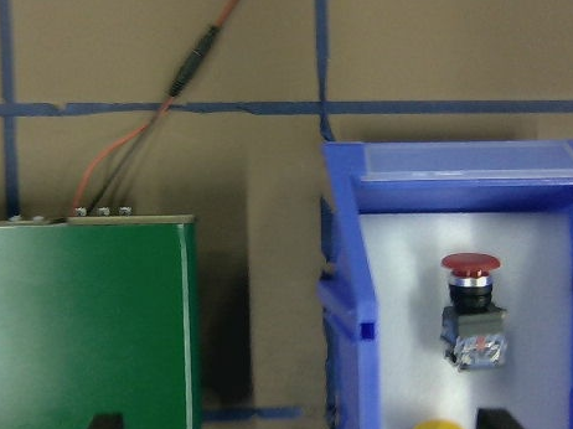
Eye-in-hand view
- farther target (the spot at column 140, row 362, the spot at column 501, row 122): The spot at column 501, row 122
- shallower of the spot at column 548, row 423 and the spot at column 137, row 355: The spot at column 137, row 355
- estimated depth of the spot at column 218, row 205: 0.441 m
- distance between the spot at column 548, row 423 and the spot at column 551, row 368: 0.041 m
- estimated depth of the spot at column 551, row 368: 0.439 m
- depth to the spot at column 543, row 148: 0.412 m
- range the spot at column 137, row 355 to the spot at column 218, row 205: 0.129 m
